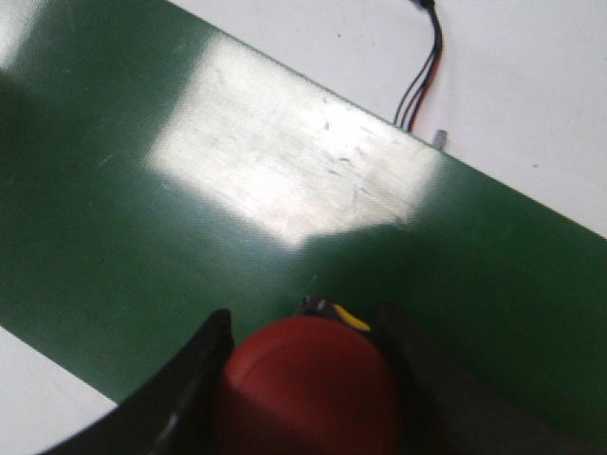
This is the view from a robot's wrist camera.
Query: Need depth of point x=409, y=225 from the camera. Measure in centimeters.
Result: 17.6 centimeters
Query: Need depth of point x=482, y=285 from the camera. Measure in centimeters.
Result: 17.2 centimeters
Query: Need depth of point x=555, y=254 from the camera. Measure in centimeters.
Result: 17.0 centimeters
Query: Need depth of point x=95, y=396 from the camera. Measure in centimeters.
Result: 25.5 centimeters
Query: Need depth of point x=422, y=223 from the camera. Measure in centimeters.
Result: 17.6 centimeters
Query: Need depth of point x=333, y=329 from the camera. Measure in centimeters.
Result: 8.7 centimeters
